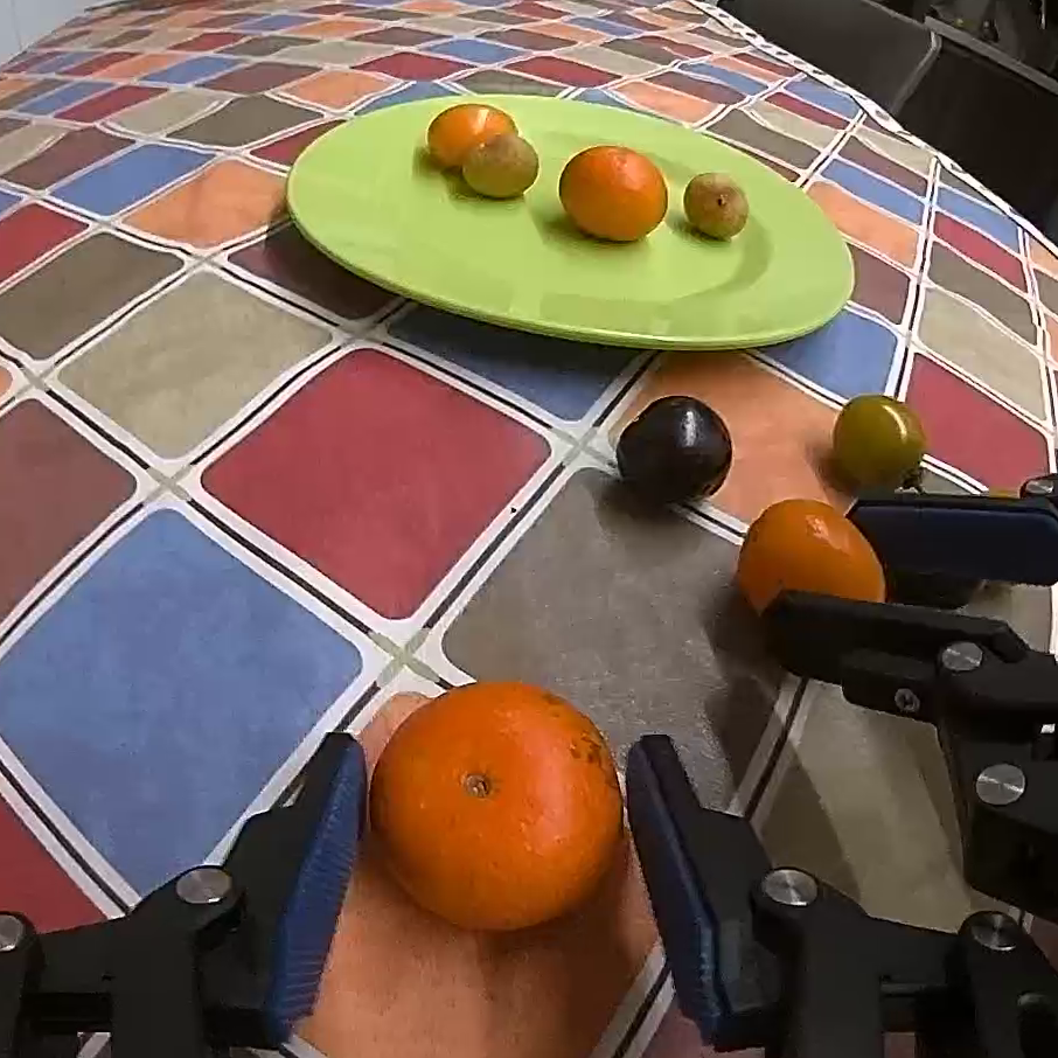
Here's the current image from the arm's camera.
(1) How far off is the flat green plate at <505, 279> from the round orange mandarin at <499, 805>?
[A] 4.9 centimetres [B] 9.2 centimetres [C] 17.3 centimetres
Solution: [C]
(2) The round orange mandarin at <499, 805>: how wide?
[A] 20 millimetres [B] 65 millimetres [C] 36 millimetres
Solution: [C]
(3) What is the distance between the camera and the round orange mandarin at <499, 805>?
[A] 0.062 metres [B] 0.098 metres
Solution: [B]
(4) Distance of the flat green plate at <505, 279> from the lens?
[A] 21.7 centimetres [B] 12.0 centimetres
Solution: [A]
